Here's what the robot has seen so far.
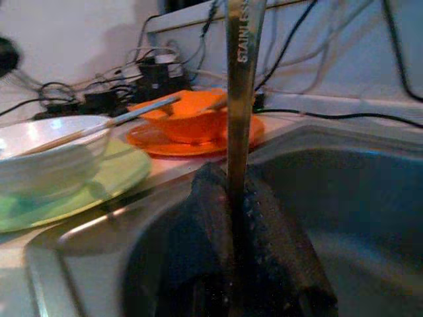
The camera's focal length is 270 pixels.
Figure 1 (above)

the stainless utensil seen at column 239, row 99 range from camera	7 centimetres
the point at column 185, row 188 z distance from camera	30 centimetres
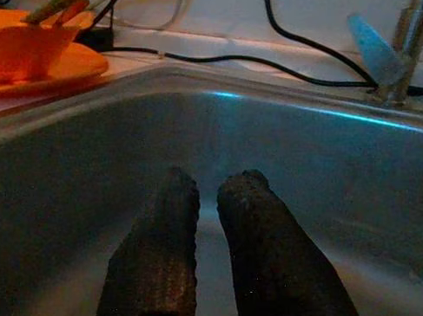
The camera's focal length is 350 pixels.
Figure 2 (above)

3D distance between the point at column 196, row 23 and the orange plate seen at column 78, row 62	18 centimetres
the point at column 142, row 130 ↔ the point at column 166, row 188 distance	29 centimetres
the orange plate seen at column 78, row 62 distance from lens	39 centimetres
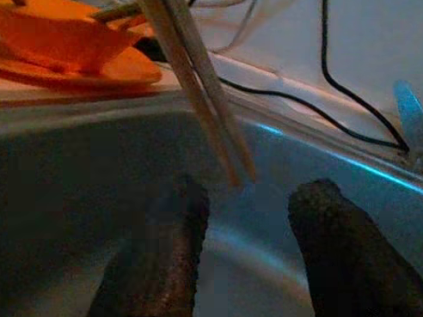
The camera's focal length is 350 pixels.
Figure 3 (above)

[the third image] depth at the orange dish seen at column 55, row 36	32 centimetres
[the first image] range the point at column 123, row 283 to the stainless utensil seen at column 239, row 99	18 centimetres
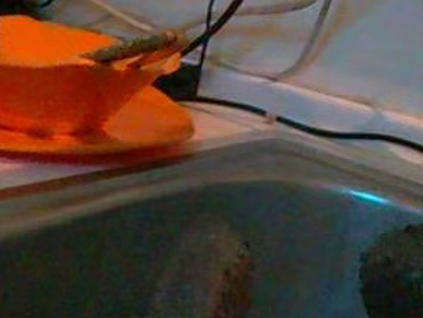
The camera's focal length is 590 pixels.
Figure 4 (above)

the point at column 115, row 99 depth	41 centimetres
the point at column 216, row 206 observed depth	40 centimetres
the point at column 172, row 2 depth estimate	62 centimetres
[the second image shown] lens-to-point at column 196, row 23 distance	48 centimetres
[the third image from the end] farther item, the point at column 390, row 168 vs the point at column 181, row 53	The point at column 181, row 53
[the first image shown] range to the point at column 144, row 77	71 centimetres
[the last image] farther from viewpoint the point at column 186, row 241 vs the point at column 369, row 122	The point at column 369, row 122
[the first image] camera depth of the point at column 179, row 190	29 centimetres
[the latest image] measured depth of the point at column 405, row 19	47 centimetres
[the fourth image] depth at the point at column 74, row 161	38 centimetres
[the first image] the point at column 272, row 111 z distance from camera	52 centimetres
